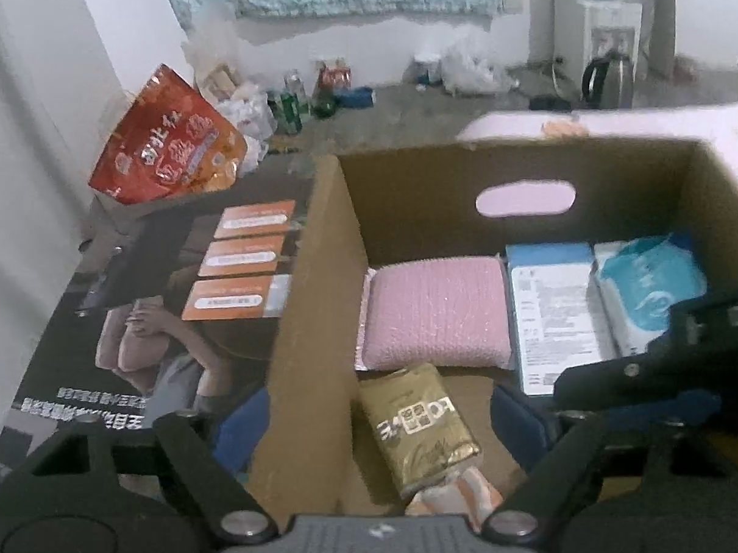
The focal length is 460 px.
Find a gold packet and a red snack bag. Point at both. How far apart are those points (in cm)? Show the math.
Gold packet: pixel (424, 439), depth ≈ 24.6 cm
Red snack bag: pixel (170, 145), depth ≈ 115.9 cm
Gap in the image plane ≈ 78.5 cm
Depth gap = 115.9 − 24.6 = 91.3 cm
Distance = √(gap in the image plane² + depth gap²) = √(78.5² + 91.3²) = 120.4 cm
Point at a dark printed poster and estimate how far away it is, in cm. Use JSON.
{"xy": [119, 354], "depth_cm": 43.7}
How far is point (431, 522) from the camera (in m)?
0.059
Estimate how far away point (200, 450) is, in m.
0.085
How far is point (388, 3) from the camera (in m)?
1.410
